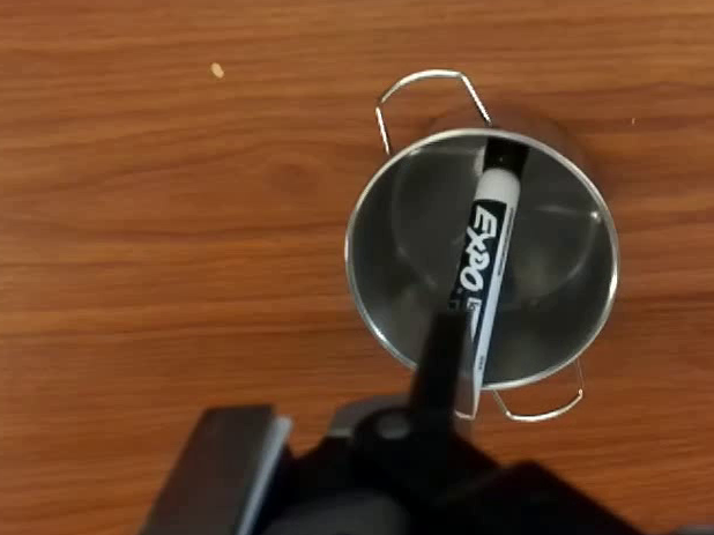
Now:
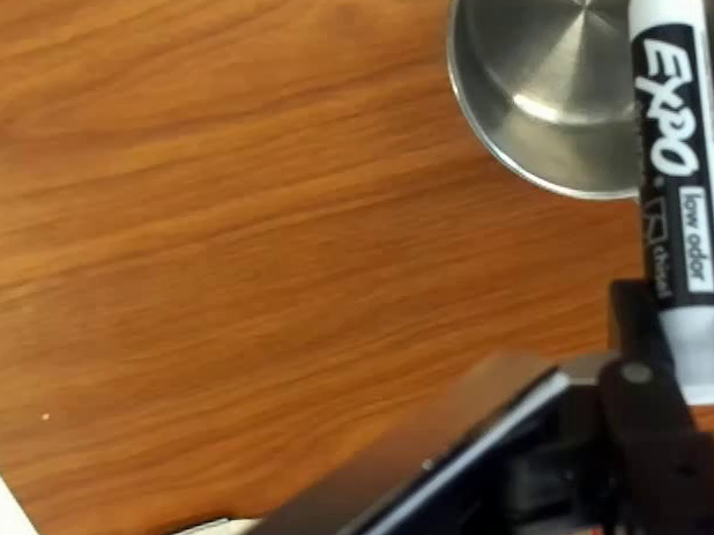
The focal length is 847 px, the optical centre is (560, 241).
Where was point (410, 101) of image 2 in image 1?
[333, 254]
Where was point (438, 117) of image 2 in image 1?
hidden
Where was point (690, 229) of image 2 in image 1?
hidden
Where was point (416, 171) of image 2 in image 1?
[327, 312]
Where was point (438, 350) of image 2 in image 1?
hidden
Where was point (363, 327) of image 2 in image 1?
hidden
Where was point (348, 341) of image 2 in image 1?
hidden
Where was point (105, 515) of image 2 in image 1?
out of view
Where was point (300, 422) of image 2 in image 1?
hidden
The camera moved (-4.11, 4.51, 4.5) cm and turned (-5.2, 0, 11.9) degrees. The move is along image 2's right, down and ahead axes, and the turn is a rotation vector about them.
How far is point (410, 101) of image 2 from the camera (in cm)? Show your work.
Same point in image 1: (333, 254)
Lens distortion: small
With the camera's turn undone = (333, 254) rotated by (5.2, 0, -11.9) degrees = (333, 224)
Parallax in y = 224 − 101 = 123 px
Pixels from centre = 224 − 241 = -17 px
Depth = (focal length × move down − pixels from centre × move ahead) / parallax = (847 × 4.51 − (-17) × 4.5) / 123 = (3819.97 − (-76.5)) / 123 = 3896.47 / 123 = 31.7 cm
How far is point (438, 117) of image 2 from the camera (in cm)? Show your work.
Same point in image 1: hidden, so can't triangulate
Depth ≈ 32.1 cm
